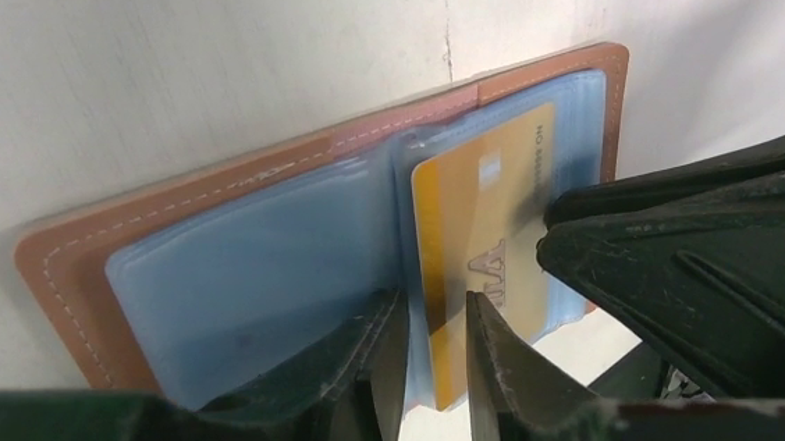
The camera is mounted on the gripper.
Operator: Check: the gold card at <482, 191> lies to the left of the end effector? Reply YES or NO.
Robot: NO
